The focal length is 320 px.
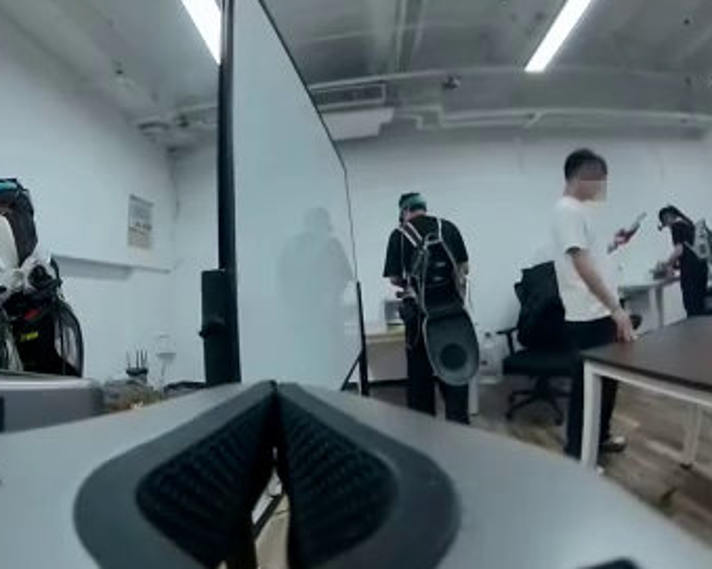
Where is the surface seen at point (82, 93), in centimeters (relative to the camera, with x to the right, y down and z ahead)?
(-235.6, -163.8, 179.2)

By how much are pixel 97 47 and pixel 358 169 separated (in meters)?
2.97

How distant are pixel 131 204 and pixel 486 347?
160.61 inches

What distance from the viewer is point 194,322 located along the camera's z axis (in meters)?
3.49

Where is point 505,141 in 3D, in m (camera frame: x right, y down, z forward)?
(1.929, -1.690, 3.666)

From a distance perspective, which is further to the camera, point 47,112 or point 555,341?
point 555,341

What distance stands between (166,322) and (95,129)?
2311 millimetres

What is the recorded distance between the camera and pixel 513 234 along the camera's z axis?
3.64m

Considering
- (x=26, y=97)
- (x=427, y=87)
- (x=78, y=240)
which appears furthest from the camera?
(x=427, y=87)

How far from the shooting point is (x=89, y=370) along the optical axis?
2.15 metres

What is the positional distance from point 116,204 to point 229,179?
10.058 ft

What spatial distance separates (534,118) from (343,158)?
2.30 meters

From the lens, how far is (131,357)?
8.880 feet

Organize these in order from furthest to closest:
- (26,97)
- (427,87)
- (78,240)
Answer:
(427,87) > (78,240) > (26,97)

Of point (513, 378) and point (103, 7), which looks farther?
point (513, 378)

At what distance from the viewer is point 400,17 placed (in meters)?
2.18

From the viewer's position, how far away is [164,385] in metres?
3.28

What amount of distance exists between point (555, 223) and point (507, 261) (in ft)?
6.93

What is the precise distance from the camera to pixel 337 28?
7.776ft

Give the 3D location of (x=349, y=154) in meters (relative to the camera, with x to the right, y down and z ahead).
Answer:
(-0.035, -1.555, 3.628)

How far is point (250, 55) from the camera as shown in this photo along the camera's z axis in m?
0.41

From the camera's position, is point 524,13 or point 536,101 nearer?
point 524,13

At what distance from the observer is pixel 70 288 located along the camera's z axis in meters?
1.94
